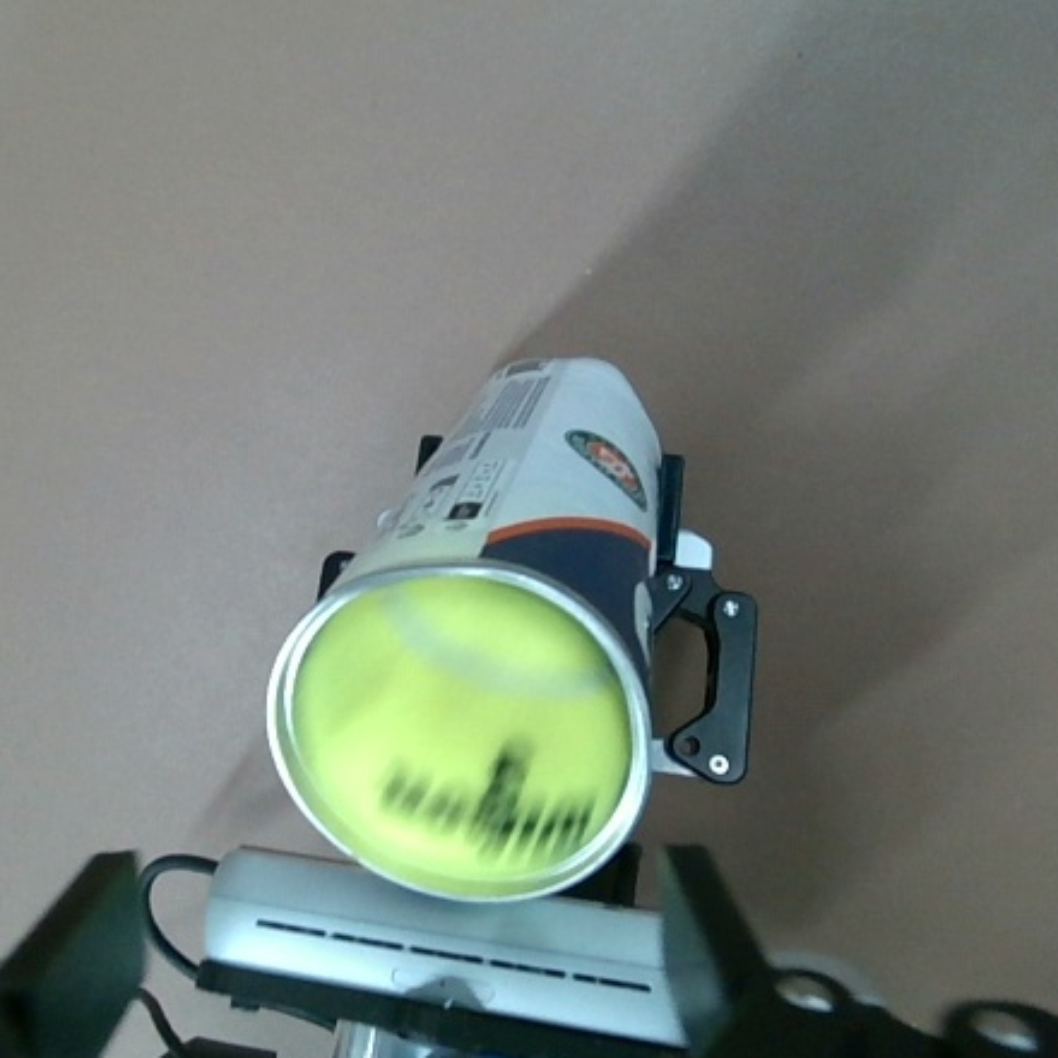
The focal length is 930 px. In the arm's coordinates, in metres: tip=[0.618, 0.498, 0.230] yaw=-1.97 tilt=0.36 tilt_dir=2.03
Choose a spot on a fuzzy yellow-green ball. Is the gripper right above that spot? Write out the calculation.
Fuzzy yellow-green ball: pixel (460, 729)
Where the gripper would land: (444, 769)
Offset right in the picture ≈ 0.003 m
Offset up in the picture ≈ 0.008 m
Picture right, in the arm's axes = (cos(yaw), sin(yaw)) = (cos(-1.97), sin(-1.97)) = (-0.389, -0.921)
Picture up, in the arm's axes = (-sin(yaw), cos(yaw)) = (0.921, -0.389)
Move = offset right × picture right + offset up × picture up = 0.003 × (-0.389, -0.921) + 0.008 × (0.921, -0.389) = (0.006, -0.006) m
Target = tip + move = (0.618, 0.498) + (0.006, -0.006) = (0.624, 0.492) m
Length of the move = √(0.006² + (-0.006)²) = 0.008 m
Lined up (within 0.02 m)? 0.008 < 0.02, so yes
